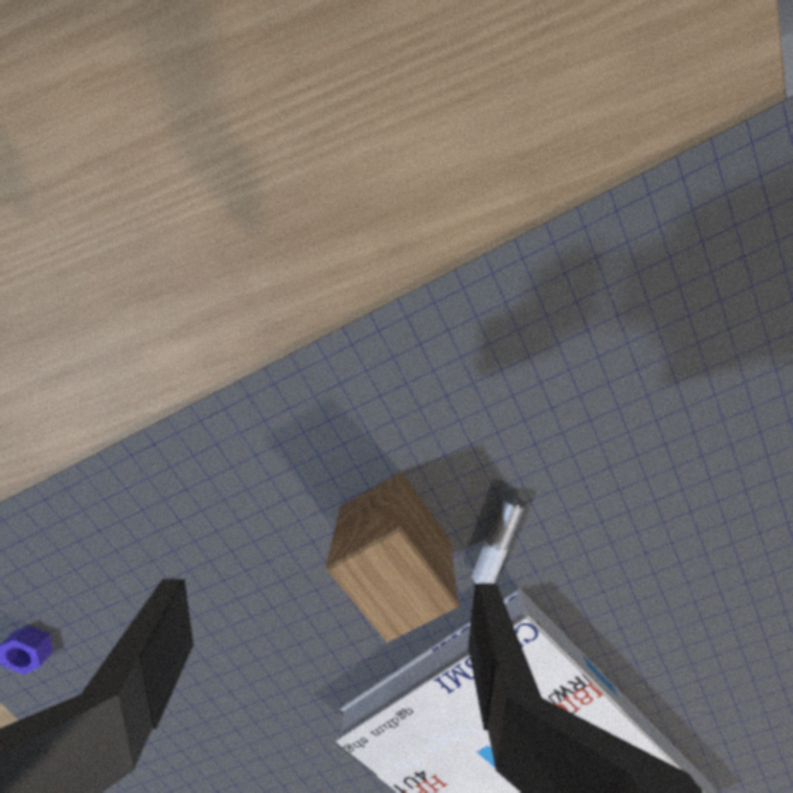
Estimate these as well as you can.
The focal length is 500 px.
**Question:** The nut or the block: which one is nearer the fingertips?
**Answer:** the block

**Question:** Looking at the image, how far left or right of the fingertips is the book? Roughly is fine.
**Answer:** right: 4 cm

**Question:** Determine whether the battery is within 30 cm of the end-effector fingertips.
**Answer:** yes

